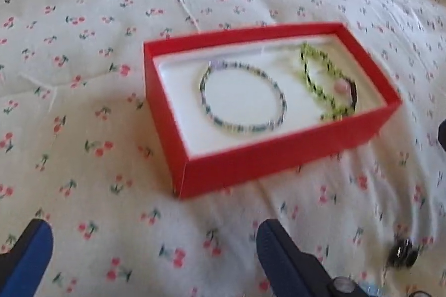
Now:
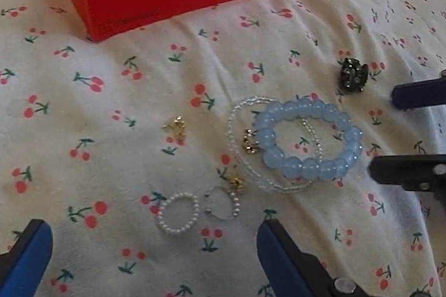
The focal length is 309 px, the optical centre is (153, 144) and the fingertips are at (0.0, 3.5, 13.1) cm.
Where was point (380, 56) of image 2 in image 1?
[432, 230]
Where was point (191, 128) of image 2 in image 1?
out of view
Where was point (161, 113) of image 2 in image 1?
[232, 295]
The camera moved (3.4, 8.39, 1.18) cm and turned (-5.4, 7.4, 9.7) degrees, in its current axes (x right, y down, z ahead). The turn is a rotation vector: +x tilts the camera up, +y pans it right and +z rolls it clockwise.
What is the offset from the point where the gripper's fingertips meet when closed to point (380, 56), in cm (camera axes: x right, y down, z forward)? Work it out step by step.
In image 1: (432, 230)
Lens distortion: too large to triangulate
Estimated depth ≈ 18.7 cm
Right of the camera ≈ 17.9 cm
Down from the camera ≈ -6.9 cm
From the fingertips = (right, down, depth) - fingertips = (17.9, -6.9, 18.7) - (0.0, 3.5, 13.1) = (17.9, -10.4, 5.6) cm
Between the fingers? no
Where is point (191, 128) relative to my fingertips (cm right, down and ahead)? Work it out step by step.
In image 1: out of view, so can't triangulate
Estimated depth ≈ 16.4 cm
Right of the camera = (x - centre x) · depth / focal length = (191 - 153) · 16.4 / 309 = 2.0 cm
Down from the camera = (y - centre y) · depth / focal length = (128 - 144) · 16.4 / 309 = -0.8 cm
From the fingertips = (right, down, depth) - fingertips = (2.0, -0.8, 16.4) - (0.0, 3.5, 13.1) = (2.0, -4.3, 3.3) cm
Between the fingers? no
